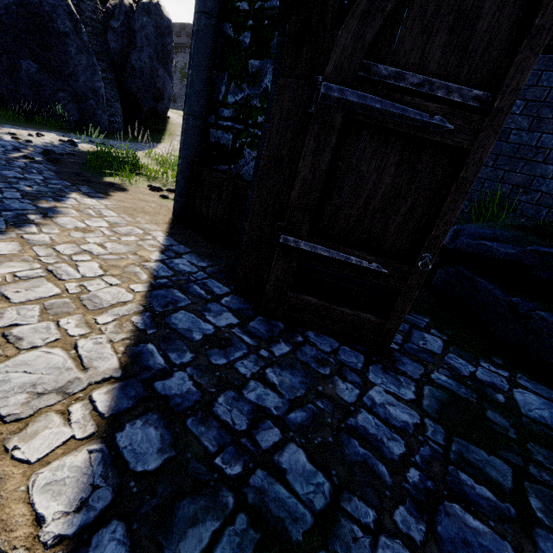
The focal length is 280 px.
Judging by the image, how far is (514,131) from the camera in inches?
165

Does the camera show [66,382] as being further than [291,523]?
Yes

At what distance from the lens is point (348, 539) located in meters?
1.32

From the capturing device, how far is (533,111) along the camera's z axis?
4.03 m

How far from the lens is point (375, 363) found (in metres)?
2.65

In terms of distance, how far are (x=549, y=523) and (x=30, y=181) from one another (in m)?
7.76

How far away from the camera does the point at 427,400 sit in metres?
2.32

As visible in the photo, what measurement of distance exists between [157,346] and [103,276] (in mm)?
1237

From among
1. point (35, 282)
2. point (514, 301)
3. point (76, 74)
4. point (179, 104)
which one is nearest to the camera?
point (35, 282)

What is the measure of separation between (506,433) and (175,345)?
266 centimetres

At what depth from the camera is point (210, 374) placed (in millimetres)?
2027

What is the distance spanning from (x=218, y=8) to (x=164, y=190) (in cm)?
424

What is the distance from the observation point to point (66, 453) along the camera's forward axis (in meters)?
1.35

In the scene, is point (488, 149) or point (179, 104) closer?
point (488, 149)

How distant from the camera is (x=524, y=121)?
4102mm

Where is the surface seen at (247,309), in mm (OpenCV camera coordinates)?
(-311, 358, 2975)

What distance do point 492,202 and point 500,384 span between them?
3017 millimetres

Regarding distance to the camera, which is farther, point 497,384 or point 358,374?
point 497,384

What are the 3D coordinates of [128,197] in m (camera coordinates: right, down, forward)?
(-3.12, -1.66, 5.81)

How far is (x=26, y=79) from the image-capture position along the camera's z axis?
14.1 m

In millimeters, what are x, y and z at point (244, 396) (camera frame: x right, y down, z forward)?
(-226, 835, 1929)

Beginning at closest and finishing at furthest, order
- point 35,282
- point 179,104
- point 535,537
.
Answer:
point 535,537
point 35,282
point 179,104

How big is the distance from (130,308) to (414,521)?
2503mm
